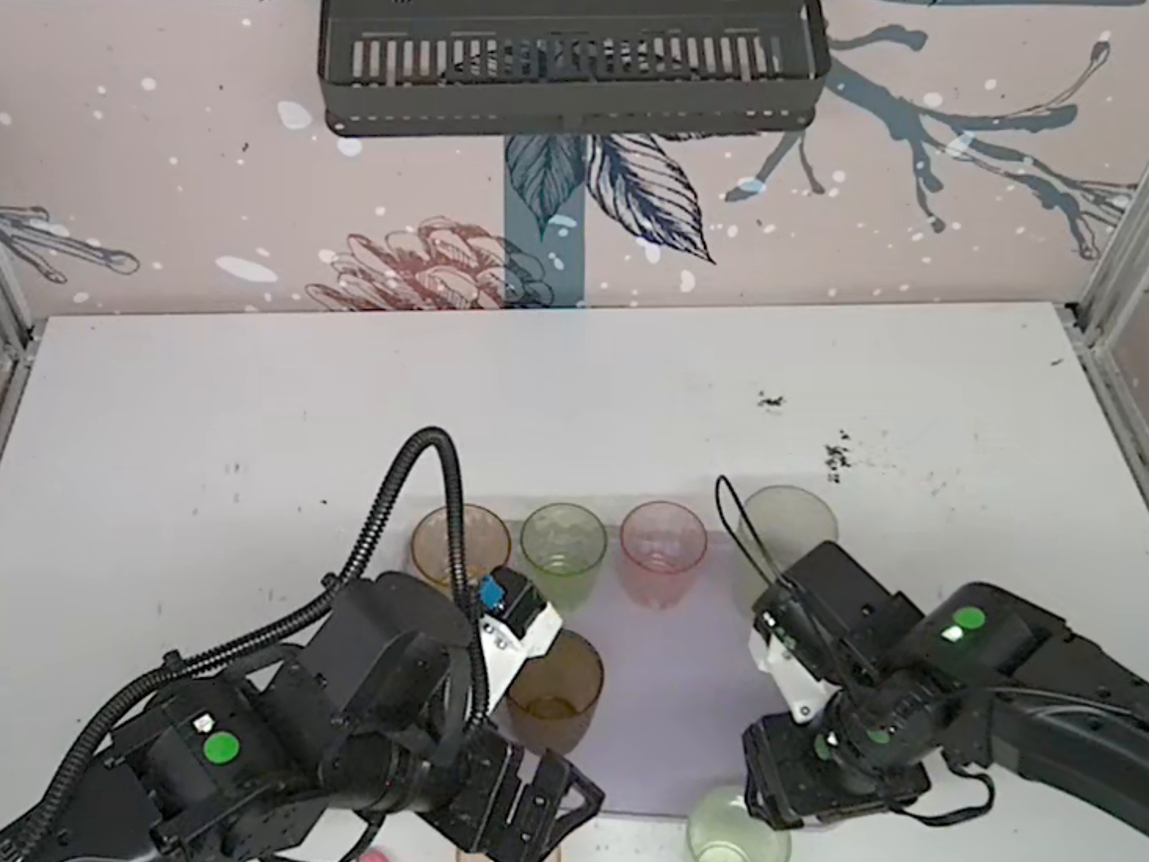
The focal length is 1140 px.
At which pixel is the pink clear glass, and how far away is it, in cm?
(663, 549), 103.4 cm
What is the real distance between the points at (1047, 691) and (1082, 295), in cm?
85.2
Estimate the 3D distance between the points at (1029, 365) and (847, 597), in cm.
67.2
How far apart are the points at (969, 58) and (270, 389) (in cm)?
74.4
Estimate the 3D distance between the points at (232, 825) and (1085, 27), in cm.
98.5
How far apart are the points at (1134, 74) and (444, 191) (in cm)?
65.0
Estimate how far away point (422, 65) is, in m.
0.945
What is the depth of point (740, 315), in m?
1.253
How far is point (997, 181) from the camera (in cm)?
114.7
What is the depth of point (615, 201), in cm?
117.0
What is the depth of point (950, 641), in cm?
57.6
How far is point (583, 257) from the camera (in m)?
1.222
